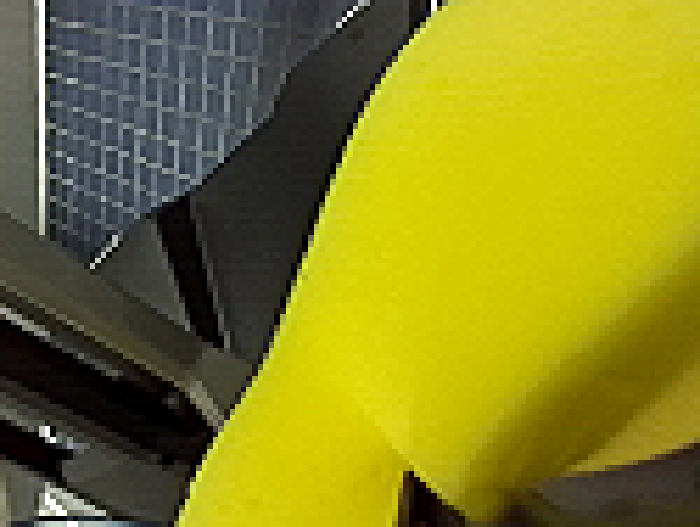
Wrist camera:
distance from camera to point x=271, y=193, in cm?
It's 44.3 centimetres away.
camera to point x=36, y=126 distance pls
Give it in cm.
About 108.0 centimetres.
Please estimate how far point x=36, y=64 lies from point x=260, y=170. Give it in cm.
They're about 88.2 centimetres apart.
